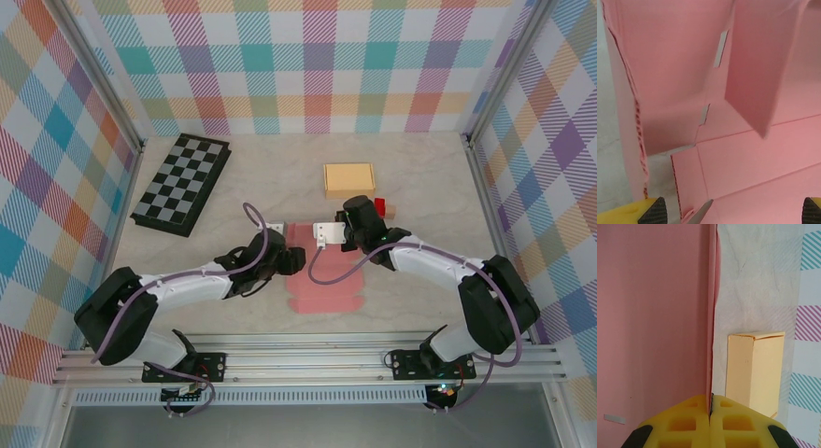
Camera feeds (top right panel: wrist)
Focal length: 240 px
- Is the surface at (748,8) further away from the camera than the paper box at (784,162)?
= No.
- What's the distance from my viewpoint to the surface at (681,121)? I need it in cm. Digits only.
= 14
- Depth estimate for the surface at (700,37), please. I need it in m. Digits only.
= 0.10
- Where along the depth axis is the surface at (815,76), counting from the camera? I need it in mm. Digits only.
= 155
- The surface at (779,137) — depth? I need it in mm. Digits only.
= 194
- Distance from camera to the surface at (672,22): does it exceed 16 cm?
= No.
